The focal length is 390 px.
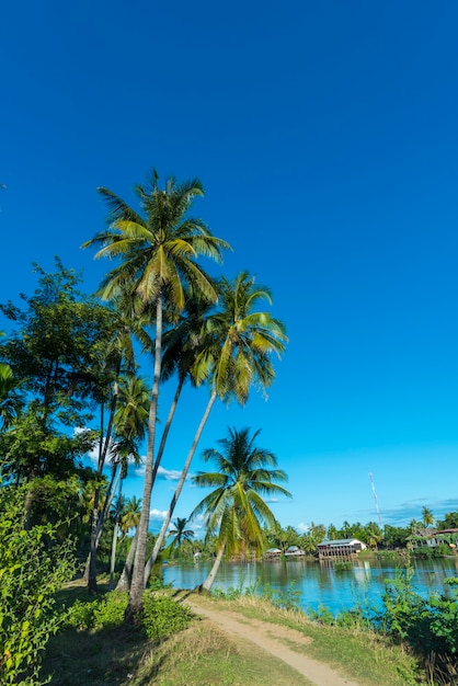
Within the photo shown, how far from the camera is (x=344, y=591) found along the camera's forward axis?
97.4ft

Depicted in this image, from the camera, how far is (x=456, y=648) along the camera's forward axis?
6559mm

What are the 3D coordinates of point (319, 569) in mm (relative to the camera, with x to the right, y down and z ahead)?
(13886, 34758, 59625)

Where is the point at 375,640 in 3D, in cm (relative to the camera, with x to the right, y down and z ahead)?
(351, 714, 932)

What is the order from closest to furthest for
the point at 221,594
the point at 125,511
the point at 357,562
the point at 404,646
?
the point at 404,646 → the point at 221,594 → the point at 125,511 → the point at 357,562

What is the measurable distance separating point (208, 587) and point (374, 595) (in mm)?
12566

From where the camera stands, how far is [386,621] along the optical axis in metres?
10.1

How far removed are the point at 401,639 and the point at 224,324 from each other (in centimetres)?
1238

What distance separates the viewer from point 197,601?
15.6 meters

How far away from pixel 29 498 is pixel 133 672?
5013 mm

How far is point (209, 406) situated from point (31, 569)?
13.4 metres

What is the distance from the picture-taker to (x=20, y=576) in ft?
9.08

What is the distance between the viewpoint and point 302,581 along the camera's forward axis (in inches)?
1576

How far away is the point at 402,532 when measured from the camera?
76812mm

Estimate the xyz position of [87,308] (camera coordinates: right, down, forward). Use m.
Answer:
(-4.42, -1.08, 12.09)

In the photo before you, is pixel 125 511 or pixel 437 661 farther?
pixel 125 511

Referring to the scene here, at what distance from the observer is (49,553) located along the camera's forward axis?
4.82 meters

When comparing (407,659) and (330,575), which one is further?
(330,575)

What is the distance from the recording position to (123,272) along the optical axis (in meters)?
14.2

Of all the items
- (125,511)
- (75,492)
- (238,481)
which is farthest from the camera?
(125,511)

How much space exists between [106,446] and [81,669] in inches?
425

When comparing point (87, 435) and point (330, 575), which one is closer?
point (87, 435)

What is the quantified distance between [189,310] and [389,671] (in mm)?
13827
